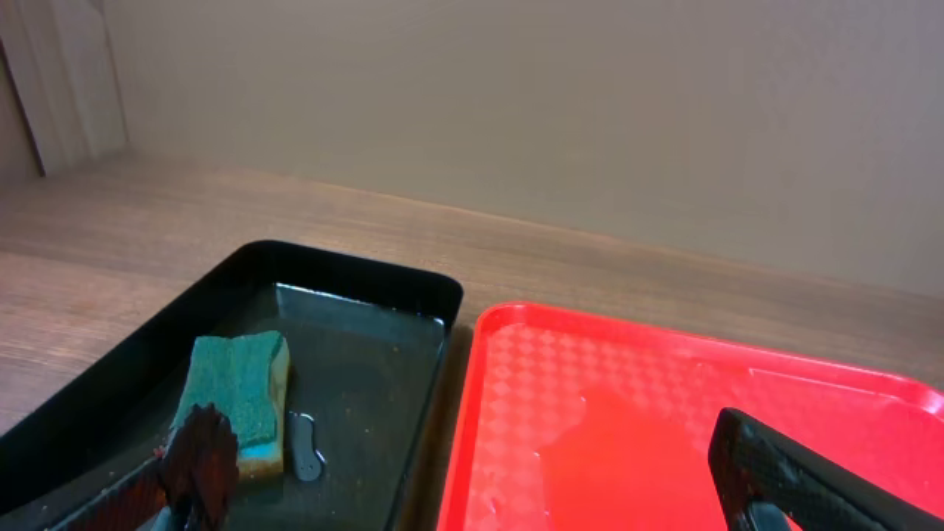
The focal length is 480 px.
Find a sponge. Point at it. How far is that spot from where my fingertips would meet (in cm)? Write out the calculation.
Where the fingertips would meet: at (467, 436), depth ≈ 9.5 cm
Sponge: at (238, 376), depth ≈ 28.7 cm
Ahead = object depth - fingertip depth = 28.7 - 9.5 = 19.2 cm
Right of the fingertips ≈ -14.0 cm
Down from the fingertips ≈ 3.3 cm
Distance = √(ahead² + right² + down²) = √(19.2² + (-14.0)² + 3.3²) = 24.0 cm
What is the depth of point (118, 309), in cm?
36.7
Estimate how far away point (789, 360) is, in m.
0.408
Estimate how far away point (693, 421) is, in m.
0.347
